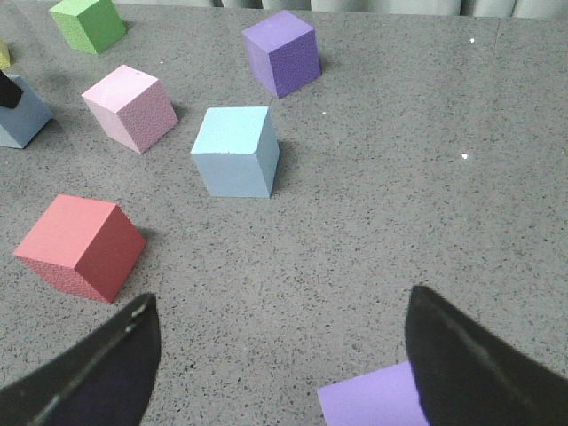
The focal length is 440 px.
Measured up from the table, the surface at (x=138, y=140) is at 17 mm.
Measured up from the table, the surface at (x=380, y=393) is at 61 mm.
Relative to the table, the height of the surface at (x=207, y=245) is 0 mm.
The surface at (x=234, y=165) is 46 mm above the table.
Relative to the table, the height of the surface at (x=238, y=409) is 0 mm.
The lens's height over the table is 311 mm.
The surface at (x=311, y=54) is 33 mm above the table.
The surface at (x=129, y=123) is 41 mm above the table.
